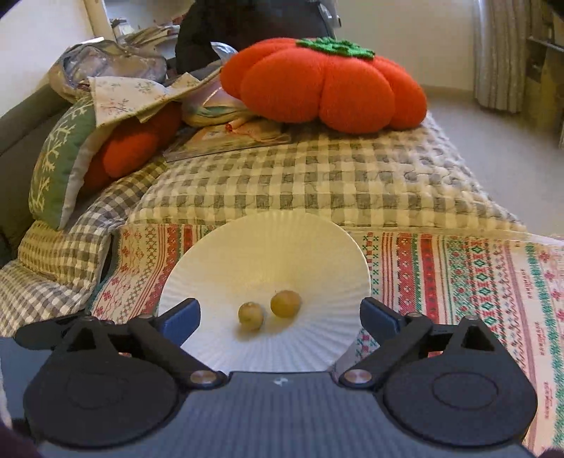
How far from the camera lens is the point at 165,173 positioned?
43.1 centimetres

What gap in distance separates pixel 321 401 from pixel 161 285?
33.4 cm

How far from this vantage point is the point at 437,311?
22.2 centimetres

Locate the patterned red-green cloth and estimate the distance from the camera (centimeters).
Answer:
[458, 282], 23.4 centimeters

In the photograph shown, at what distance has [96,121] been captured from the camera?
0.38 meters

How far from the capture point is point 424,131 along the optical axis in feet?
1.18

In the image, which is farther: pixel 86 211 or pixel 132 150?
pixel 132 150

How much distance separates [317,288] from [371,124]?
0.24m

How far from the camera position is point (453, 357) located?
5.5cm

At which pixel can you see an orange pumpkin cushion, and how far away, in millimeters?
[328,85], 308 millimeters

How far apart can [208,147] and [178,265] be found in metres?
0.25

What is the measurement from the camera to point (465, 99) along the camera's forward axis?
57.89 inches

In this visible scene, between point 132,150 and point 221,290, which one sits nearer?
point 221,290

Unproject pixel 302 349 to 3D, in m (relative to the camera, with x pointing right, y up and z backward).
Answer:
(0.019, -0.092, -0.206)

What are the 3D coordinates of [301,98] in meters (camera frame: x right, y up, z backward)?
(0.029, 0.192, -0.320)

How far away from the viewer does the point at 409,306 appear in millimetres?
234

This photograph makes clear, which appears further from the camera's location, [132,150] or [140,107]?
[132,150]

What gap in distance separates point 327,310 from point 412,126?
33.1 cm

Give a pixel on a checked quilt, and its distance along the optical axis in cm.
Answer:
[317,176], 31.4 cm

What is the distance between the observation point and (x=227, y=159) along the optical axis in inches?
15.50

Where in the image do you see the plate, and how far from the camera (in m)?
(282, 243), 0.296 m
